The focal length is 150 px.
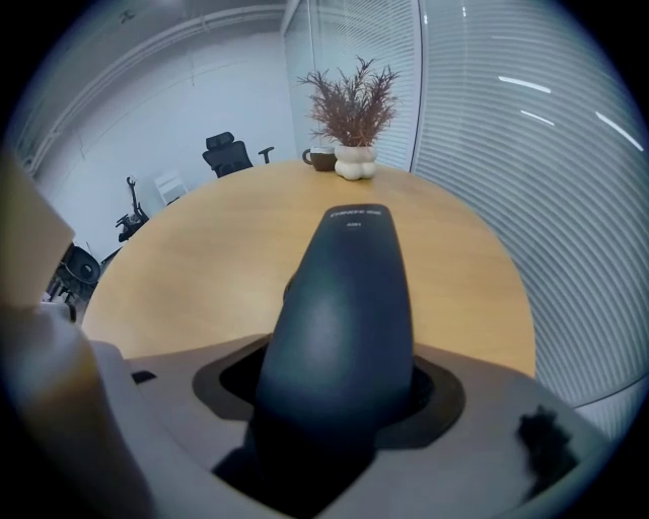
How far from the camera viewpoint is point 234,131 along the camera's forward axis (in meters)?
1.637

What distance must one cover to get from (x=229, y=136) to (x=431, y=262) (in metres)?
2.286

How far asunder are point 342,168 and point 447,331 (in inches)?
15.02

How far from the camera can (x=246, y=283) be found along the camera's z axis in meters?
0.159

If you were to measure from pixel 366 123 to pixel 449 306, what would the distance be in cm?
36.1

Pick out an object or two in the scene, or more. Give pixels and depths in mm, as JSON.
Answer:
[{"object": "round wood-grain tabletop", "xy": [194, 273], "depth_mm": 173}]

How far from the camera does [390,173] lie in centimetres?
41.2

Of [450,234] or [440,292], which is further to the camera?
[450,234]

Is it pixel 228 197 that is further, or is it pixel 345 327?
pixel 228 197

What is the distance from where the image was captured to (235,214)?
0.280 m

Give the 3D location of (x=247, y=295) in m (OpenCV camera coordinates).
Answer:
(-0.083, 0.038, 0.148)

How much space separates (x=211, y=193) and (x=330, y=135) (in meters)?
0.425

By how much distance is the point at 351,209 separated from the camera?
0.119 m

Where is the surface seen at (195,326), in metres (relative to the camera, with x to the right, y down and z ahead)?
(-0.137, 0.070, 0.122)

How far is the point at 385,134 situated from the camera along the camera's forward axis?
49.7 centimetres

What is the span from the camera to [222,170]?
1377 millimetres

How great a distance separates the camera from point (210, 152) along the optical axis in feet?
4.136

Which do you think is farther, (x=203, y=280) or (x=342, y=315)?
(x=203, y=280)
